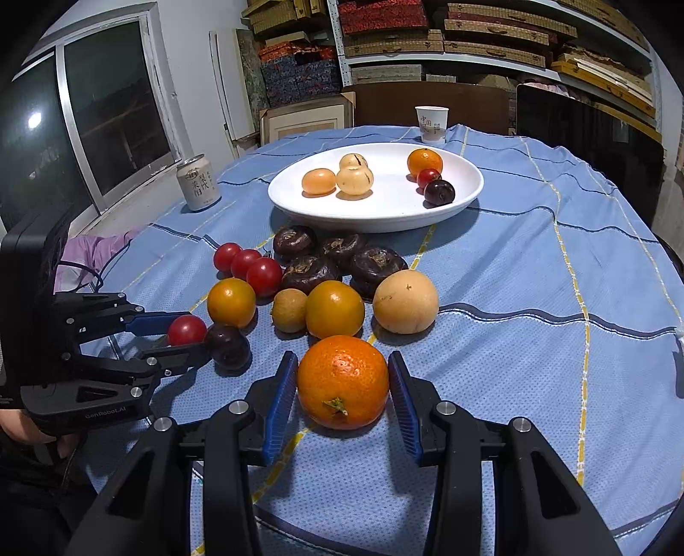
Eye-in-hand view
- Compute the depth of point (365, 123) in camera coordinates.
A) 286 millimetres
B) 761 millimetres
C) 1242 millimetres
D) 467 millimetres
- C
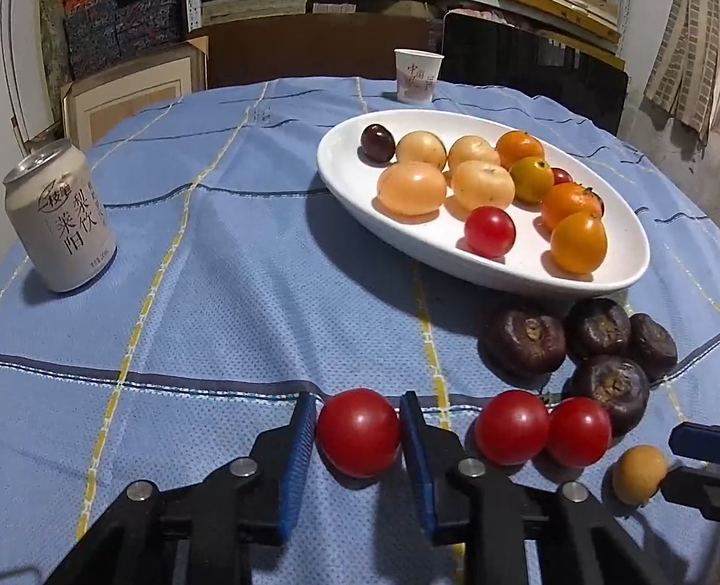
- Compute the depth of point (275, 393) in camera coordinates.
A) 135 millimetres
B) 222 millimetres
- A
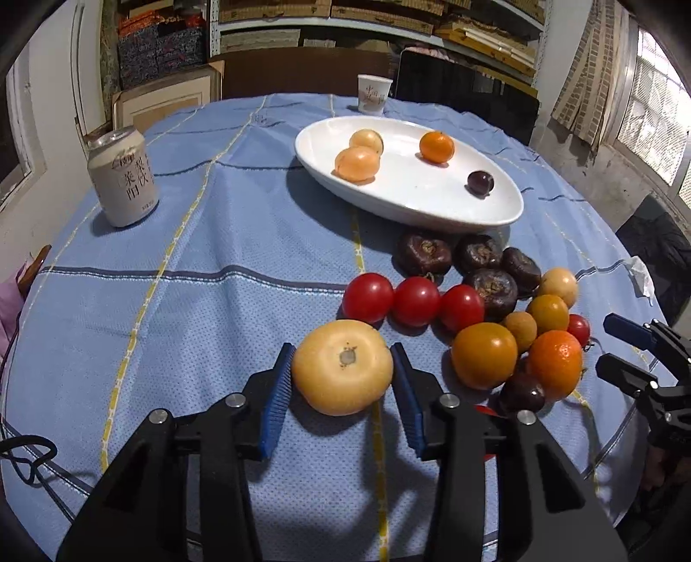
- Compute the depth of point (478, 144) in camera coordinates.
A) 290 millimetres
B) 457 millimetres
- B
